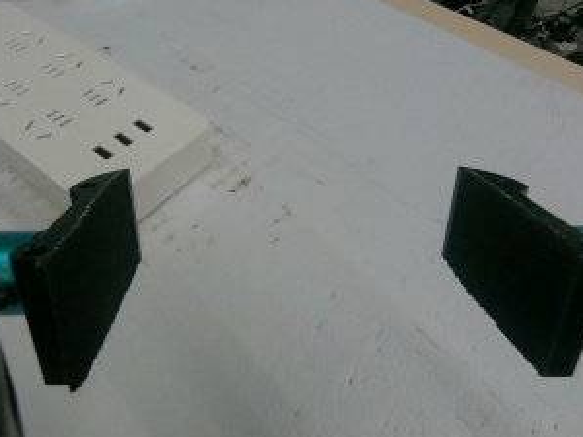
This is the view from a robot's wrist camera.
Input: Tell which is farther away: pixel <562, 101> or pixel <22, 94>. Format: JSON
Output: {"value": "pixel <562, 101>"}
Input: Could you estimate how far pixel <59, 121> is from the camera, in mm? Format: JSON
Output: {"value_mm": 226}
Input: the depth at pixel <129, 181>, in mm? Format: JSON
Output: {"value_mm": 112}
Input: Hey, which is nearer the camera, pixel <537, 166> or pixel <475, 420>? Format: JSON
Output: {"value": "pixel <475, 420>"}
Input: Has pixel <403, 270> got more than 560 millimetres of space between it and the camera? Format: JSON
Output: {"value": false}
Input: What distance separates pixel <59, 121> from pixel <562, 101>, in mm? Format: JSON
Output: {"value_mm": 355}
